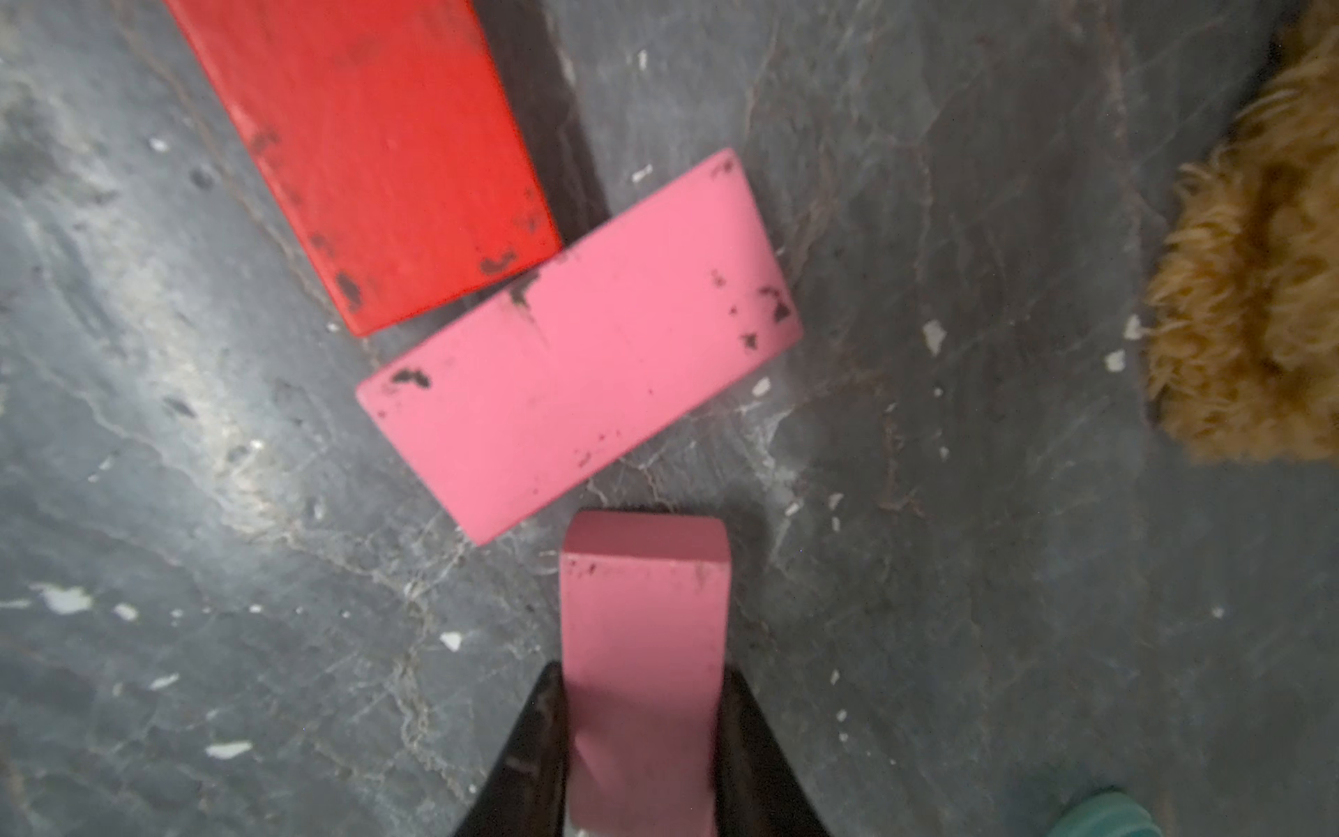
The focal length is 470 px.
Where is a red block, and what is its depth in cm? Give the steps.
Position in the image: (360, 91)
Edges: (260, 170), (495, 73)
Span in the image = √((495 − 260)² + (170 − 73)²) = 254 px
Real span ≈ 3.0 cm
Distance from the camera = focal length × real span / span in the image = 470 × 3.0 / 254 = 5.6 cm
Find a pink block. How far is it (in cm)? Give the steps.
Position in the image: (657, 312)
Edges: (414, 469), (767, 239)
Span in the image = √((767 − 414)² + (469 − 239)²) = 421 px
Real span ≈ 6.1 cm
Distance from the camera = focal length × real span / span in the image = 470 × 6.1 / 421 = 6.8 cm
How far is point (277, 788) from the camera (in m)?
0.095
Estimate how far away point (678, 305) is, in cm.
7.2
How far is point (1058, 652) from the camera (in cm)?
13.6
